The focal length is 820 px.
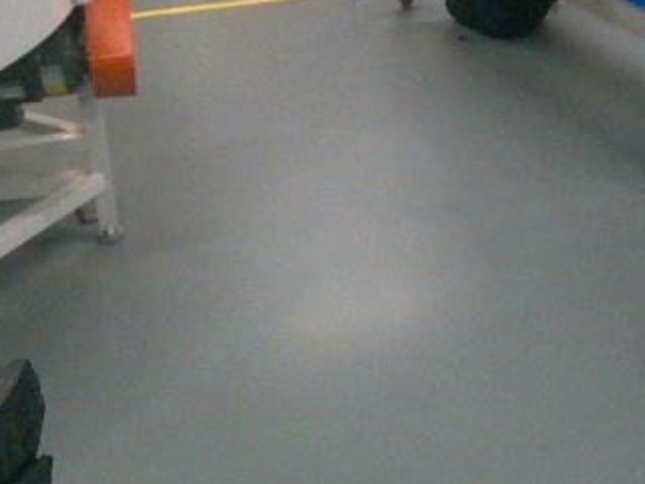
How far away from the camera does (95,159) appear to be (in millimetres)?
1776

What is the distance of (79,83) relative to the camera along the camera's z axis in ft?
4.963

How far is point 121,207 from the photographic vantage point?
202.1cm

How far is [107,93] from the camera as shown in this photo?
60.15 inches

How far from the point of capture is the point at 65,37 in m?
1.457

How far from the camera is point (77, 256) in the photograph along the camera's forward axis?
184.4 centimetres
